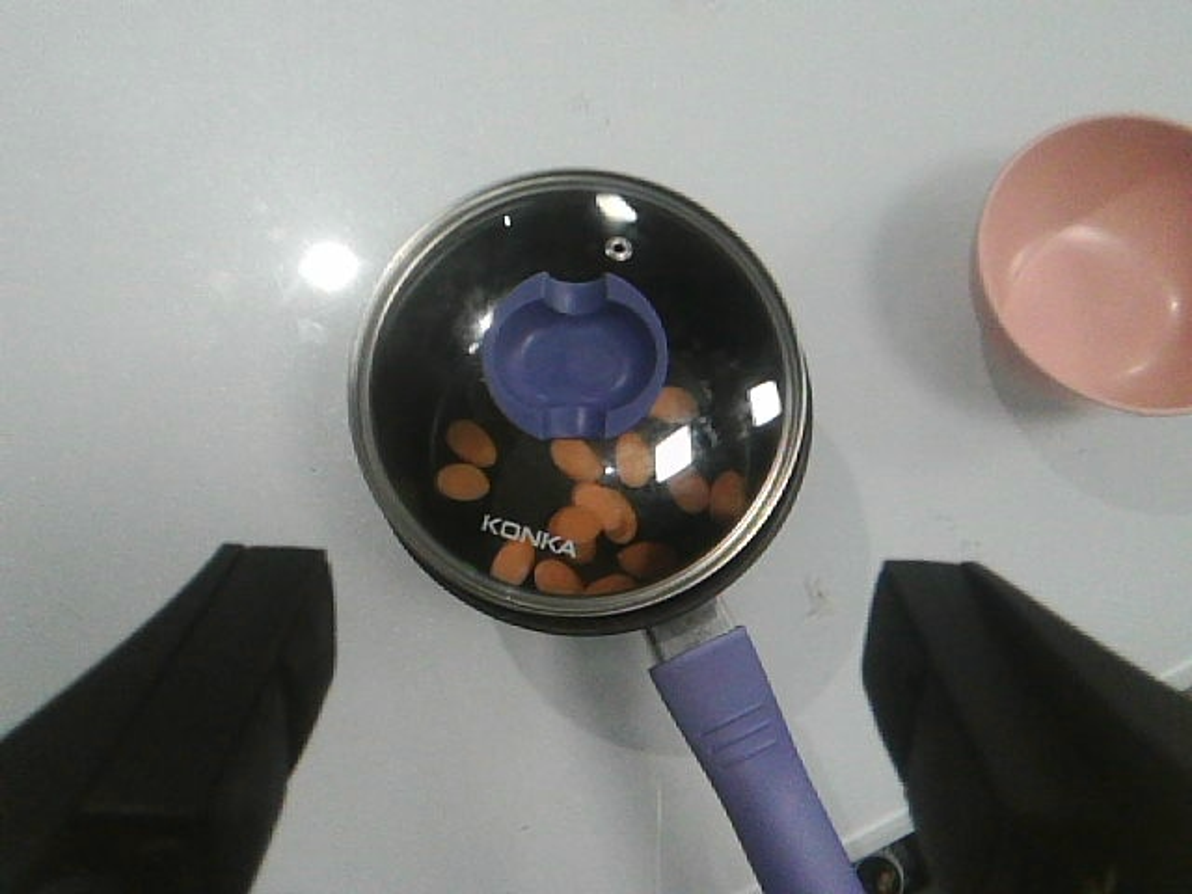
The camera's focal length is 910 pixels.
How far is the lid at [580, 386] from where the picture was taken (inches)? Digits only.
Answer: 12.0
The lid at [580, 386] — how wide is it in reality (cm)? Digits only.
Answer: 17.2
